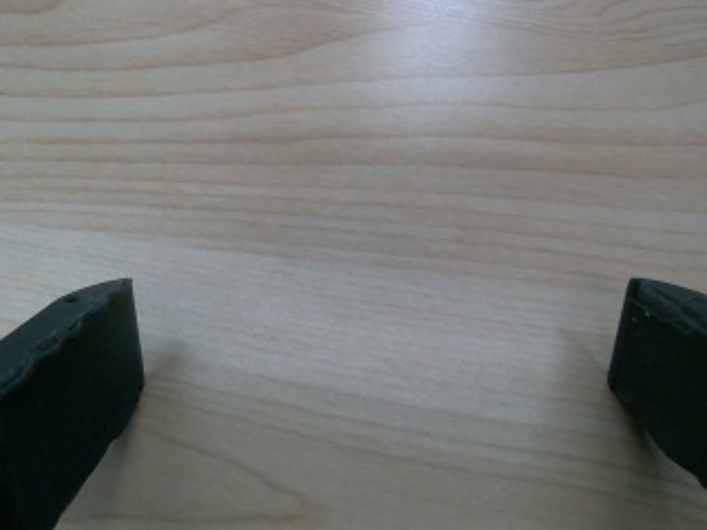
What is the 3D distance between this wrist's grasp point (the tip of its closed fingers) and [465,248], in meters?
0.024

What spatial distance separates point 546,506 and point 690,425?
3.2cm

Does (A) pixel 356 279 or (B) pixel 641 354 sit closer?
(B) pixel 641 354

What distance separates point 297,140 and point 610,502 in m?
0.106

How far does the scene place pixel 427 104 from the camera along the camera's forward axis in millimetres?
133

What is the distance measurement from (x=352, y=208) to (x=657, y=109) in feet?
0.296

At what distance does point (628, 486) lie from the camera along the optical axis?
93 millimetres

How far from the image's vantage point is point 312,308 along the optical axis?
0.349ft

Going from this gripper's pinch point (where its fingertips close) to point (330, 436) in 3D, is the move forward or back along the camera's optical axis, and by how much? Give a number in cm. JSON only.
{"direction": "back", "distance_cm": 1.8}

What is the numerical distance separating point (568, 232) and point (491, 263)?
0.021 meters

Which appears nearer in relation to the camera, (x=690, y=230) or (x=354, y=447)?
(x=354, y=447)

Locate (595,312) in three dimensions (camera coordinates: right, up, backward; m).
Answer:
(0.053, -0.011, -0.108)

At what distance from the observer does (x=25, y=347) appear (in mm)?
61

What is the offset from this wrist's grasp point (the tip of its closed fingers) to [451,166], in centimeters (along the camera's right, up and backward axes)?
(2.1, 3.2, -1.1)

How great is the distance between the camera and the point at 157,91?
5.21 inches

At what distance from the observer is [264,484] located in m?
0.091

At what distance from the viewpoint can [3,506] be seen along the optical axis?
0.054 meters

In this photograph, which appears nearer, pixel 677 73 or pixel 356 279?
pixel 356 279

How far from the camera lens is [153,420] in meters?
0.095

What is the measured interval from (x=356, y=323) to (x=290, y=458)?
3.1 centimetres

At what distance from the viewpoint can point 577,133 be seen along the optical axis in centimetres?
13.0

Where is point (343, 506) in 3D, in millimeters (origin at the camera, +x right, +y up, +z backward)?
(-2, -45, -90)

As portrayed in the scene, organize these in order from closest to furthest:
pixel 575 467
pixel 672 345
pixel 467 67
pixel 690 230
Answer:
1. pixel 672 345
2. pixel 575 467
3. pixel 690 230
4. pixel 467 67

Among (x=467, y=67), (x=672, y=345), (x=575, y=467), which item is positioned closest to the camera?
(x=672, y=345)

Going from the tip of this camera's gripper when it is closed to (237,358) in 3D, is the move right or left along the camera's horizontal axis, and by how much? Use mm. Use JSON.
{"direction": "left", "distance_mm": 29}

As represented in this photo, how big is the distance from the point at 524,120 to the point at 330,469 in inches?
3.99

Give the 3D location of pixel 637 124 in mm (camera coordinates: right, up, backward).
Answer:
(76, 38, -132)
